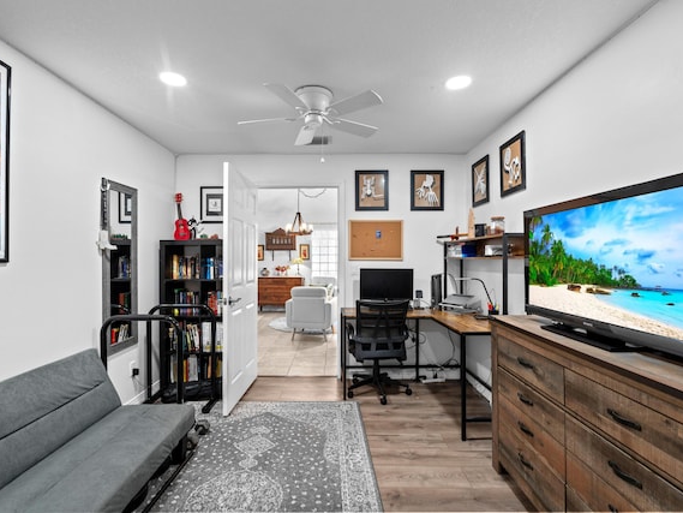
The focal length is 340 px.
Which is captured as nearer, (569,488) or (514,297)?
(569,488)

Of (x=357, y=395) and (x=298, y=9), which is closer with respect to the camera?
(x=298, y=9)

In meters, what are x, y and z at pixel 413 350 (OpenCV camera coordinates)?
(0.80, 1.05, 3.89)

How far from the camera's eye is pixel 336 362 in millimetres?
4098

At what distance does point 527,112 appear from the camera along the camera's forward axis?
2.61 m

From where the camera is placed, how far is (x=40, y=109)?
6.65 feet

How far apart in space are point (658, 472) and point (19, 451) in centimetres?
251

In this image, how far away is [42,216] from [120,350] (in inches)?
49.0

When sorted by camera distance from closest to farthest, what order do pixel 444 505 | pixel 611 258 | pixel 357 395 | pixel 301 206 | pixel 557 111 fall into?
pixel 611 258 < pixel 444 505 < pixel 557 111 < pixel 357 395 < pixel 301 206

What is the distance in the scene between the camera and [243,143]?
3.45m

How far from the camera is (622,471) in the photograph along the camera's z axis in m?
1.23

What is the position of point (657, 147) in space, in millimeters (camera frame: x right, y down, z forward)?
(1418, -492, 1588)

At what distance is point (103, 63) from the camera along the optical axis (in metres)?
2.00

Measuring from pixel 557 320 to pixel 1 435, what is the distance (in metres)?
2.70

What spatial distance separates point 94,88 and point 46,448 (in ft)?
7.20

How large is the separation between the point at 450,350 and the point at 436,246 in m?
1.17

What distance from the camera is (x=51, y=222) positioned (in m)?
2.11

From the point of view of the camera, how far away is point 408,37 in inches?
71.4

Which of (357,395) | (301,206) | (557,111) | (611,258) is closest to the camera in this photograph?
(611,258)

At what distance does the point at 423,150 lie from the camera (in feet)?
12.3

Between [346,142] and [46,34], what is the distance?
231 cm

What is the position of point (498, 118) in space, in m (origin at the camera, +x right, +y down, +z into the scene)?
(1.30, -1.14, 2.88)
